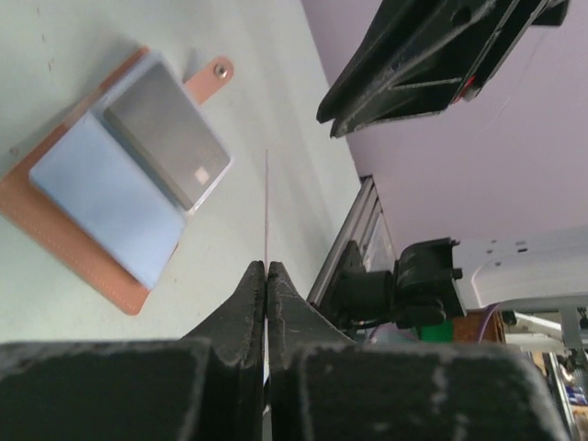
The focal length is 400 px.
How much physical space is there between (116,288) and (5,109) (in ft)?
0.354

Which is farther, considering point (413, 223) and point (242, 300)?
point (413, 223)

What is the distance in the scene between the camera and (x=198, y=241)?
29.8 cm

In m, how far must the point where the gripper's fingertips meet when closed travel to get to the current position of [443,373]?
0.119

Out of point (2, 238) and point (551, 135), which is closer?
point (2, 238)

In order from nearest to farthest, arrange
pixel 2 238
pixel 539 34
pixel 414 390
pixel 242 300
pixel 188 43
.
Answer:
pixel 414 390, pixel 242 300, pixel 2 238, pixel 188 43, pixel 539 34

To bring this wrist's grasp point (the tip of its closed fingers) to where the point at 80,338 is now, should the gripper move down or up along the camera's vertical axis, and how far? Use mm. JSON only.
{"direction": "down", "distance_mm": 44}

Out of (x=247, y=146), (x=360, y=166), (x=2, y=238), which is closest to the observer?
(x=2, y=238)

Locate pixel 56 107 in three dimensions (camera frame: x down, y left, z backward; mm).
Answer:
(-63, 132, -211)

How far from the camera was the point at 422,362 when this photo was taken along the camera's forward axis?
33mm

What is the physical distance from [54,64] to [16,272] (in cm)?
11.8

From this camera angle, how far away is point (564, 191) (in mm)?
678

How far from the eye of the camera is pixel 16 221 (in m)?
0.180

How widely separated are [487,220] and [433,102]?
572 mm

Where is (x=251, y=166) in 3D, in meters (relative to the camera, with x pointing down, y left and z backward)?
(-0.052, 0.042, -0.385)

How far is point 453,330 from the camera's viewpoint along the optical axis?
1.979 feet

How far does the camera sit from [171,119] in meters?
0.257

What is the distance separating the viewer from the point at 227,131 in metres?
0.358

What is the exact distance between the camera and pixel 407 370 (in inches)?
1.28

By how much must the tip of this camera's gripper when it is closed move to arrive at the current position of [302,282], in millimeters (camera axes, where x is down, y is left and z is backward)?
(51, -19, -293)

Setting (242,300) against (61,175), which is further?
(61,175)

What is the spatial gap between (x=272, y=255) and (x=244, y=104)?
0.155m

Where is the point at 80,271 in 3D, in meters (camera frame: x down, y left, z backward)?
(0.027, 0.115, -0.204)

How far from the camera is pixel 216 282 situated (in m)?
0.309

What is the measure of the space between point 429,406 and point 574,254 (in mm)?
435

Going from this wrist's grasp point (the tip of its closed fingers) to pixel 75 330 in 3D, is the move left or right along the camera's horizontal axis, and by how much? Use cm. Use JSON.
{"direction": "left", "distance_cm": 10.4}

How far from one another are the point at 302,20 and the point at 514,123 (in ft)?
1.225
